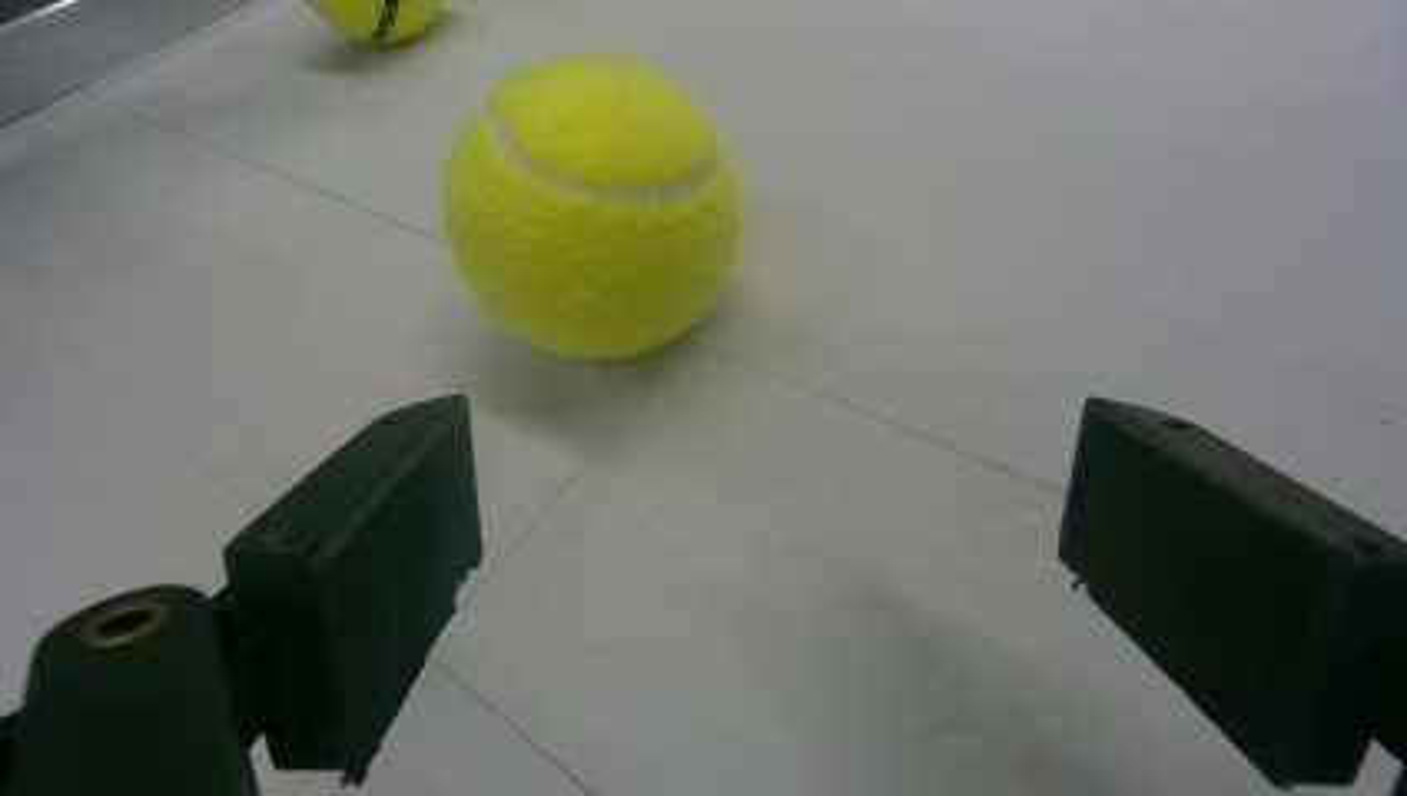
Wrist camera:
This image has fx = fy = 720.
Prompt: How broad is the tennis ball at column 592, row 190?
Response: around 63 mm

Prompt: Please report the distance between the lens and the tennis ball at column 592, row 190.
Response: around 139 mm

